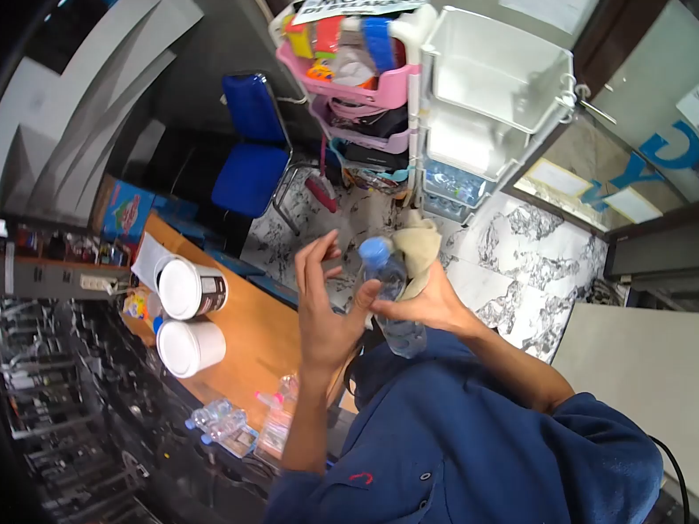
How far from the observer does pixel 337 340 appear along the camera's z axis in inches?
12.22

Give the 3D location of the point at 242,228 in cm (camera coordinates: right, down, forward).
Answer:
(-82.4, -25.3, 197.6)

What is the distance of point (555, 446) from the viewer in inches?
6.45

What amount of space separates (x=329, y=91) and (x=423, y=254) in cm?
64.6

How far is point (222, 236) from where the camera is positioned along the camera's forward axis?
2.048 meters

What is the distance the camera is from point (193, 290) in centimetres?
77.2

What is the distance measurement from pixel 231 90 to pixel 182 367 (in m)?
1.344

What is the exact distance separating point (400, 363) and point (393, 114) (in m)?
0.840

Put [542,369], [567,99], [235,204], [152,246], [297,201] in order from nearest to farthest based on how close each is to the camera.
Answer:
[542,369]
[567,99]
[152,246]
[235,204]
[297,201]

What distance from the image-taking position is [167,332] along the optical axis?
817mm

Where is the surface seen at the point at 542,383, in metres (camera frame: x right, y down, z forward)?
(0.287, 0.188, 0.306)

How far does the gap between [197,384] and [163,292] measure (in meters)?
0.480

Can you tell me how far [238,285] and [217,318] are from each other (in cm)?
19.6

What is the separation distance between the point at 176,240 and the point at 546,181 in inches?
72.11

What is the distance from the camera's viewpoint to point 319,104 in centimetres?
90.2

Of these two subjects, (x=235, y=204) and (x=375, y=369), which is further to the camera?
(x=235, y=204)

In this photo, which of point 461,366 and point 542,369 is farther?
point 461,366

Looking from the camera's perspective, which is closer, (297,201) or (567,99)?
(567,99)

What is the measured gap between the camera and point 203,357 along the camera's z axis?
79.9 cm

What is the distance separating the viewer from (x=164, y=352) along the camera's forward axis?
81.4cm

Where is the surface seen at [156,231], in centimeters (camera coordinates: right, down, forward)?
(-100.5, -15.8, 114.7)

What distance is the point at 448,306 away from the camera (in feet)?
1.087

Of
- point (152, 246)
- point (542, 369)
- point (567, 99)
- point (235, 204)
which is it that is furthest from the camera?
point (235, 204)
